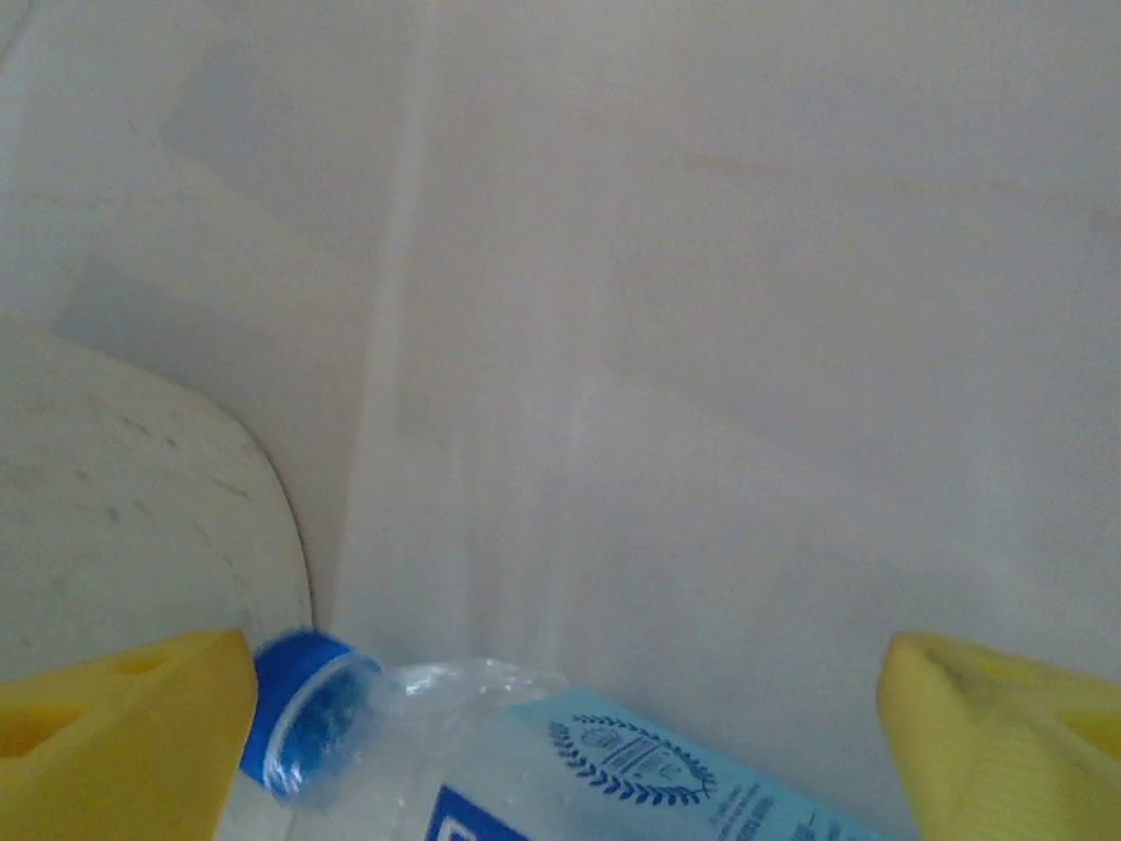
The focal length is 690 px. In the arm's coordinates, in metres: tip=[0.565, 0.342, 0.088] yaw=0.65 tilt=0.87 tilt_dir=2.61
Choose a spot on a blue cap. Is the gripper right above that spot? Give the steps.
Blue cap: at (302, 710)
Where the gripper would land: (687, 659)
Error right in the picture ≈ -0.070 m
Error up in the picture ≈ -0.011 m
Picture right, in the arm's axes = (cos(yaw), sin(yaw)) = (cos(0.65), sin(0.65)) = (0.796, 0.605)
Picture up, in the arm's axes = (-sin(yaw), cos(yaw)) = (-0.605, 0.796)
Move = error right × picture right + error up × picture up = -0.070 × (0.796, 0.605) + (-0.011) × (-0.605, 0.796) = (-0.049, -0.051) m
Goal = tip + move = (0.565, 0.342) + (-0.049, -0.051) = (0.516, 0.291) m
Distance to move = √((-0.049)² + (-0.051)²) = 0.071 m
Lined up (within 0.02 m)? 0.071 ≥ 0.02, so no
